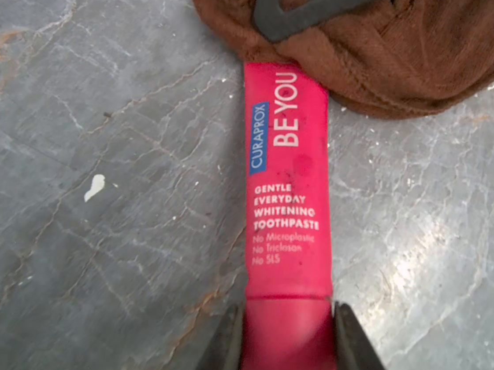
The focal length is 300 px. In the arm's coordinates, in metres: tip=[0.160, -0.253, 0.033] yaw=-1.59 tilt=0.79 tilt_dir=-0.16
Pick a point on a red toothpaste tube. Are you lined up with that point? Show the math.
Red toothpaste tube: at (287, 180)
Where the gripper would land, going straight down: (277, 302)
Error right in the image: about -0.001 m
Error up in the image: about 0.040 m
Image right, in the arm's axes = (cos(yaw), sin(yaw)) = (cos(-1.59), sin(-1.59)) = (-0.019, -1.000)
Image up, in the arm's axes = (-sin(yaw), cos(yaw)) = (1.000, -0.019)
Move = error right * image right + error up * image up = -0.001 * (-0.019, -1.000) + 0.040 * (1.000, -0.019) = (0.040, 0.000) m
Target = tip + move = (0.160, -0.253) + (0.040, 0.000) = (0.200, -0.253) m
Distance to move = sqrt(0.040^2 + 0.000^2) = 0.040 m
Lined up (within 0.02 m)? 0.040 >= 0.02, so no
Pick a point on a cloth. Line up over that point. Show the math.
Cloth: at (416, 57)
Where the gripper would land, going straight down: (277, 302)
Error right in the image: about 0.062 m
Error up in the image: about 0.099 m
Image right, in the arm's axes = (cos(yaw), sin(yaw)) = (cos(-1.59), sin(-1.59)) = (-0.019, -1.000)
Image up, in the arm's axes = (-sin(yaw), cos(yaw)) = (1.000, -0.019)
Move = error right * image right + error up * image up = 0.062 * (-0.019, -1.000) + 0.099 * (1.000, -0.019) = (0.098, -0.064) m
Target = tip + move = (0.160, -0.253) + (0.098, -0.064) = (0.258, -0.317) m
Distance to move = sqrt(0.098^2 + (-0.064)^2) = 0.117 m
Already lined up (within 0.02 m)? 0.117 >= 0.02, so no
